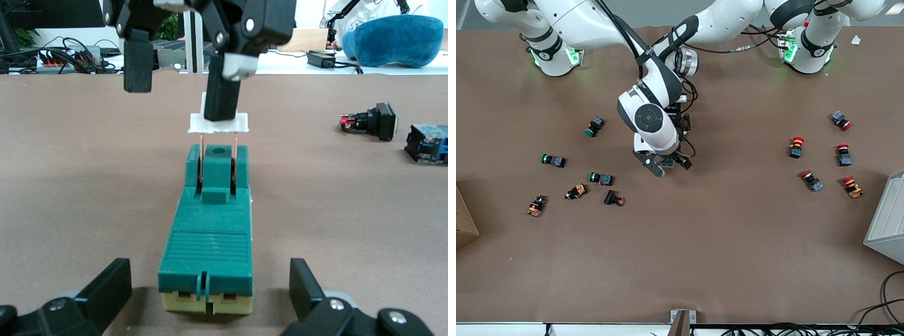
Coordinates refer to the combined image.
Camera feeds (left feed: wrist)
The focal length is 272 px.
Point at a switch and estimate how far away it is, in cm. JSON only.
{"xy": [206, 237], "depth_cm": 14.0}
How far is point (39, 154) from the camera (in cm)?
29.2
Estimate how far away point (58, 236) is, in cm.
18.4
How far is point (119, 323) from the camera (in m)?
0.13
